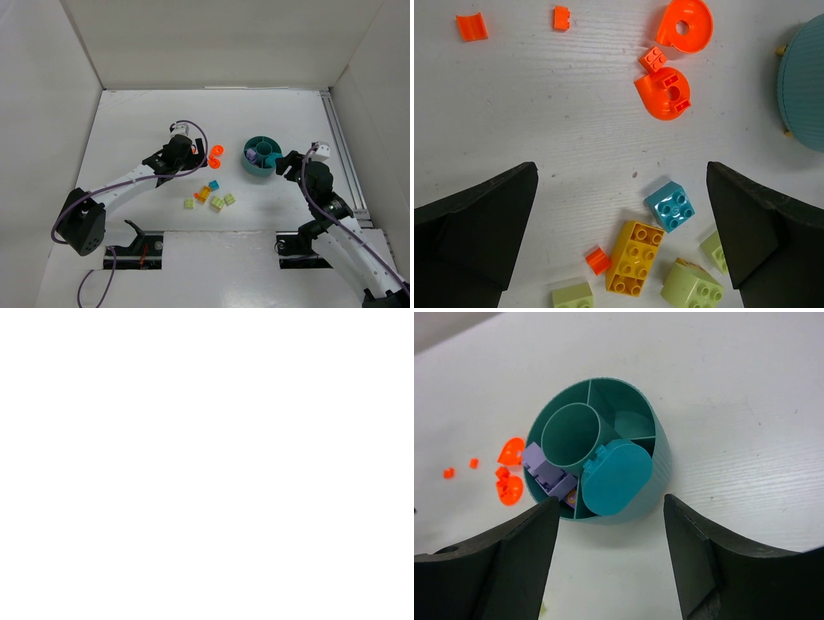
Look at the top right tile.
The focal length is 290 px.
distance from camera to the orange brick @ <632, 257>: 9.4 inches
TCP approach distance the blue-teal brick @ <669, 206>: 1.1 inches
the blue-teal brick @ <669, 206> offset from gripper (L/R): 1.5 inches right
